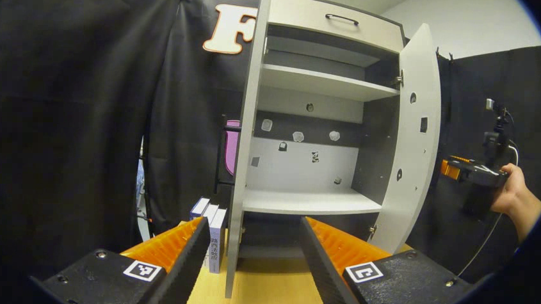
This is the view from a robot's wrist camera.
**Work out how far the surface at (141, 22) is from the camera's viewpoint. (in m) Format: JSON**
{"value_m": 0.473}

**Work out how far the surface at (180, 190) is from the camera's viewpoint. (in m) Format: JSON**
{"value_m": 0.871}

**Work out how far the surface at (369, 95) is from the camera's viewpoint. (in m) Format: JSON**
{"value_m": 0.669}

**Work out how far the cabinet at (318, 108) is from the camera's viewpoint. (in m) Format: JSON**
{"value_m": 0.798}

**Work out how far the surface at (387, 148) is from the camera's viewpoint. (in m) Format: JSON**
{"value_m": 0.632}

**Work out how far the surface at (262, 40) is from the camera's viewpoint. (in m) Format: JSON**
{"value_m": 0.258}

